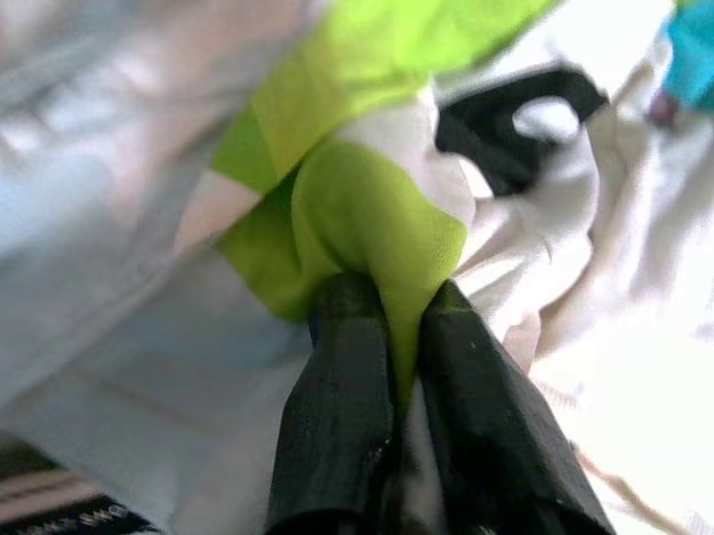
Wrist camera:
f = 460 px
[request] which of pixel column 513, row 382 and the lime-green garment @ column 367, row 202 does the camera see from farther away
[reply] lime-green garment @ column 367, row 202
[request] Is pixel column 448, row 161 farther from the camera than pixel column 395, row 301? (yes/no)
[reply] Yes
[request] How far into the scene is pixel column 112, row 479, counting from the camera (centimetres)? Just the number.
[reply] 8.8
[request] depth from camera for pixel column 279, row 256
Give it in centimetres. Just the number.
[reply] 9.5
[request] How much distance separates the camera from pixel column 163, row 424 (centimetres)? Just the number.
[reply] 9.1
[request] What's the length of the vector from pixel column 513, row 382 to the lime-green garment @ column 367, row 202 (centimetres)? Just the number.
[reply] 4.0
[request] How far off is pixel column 342, row 146 from whoever took this picture (centimetres)? Just the number.
[reply] 8.8
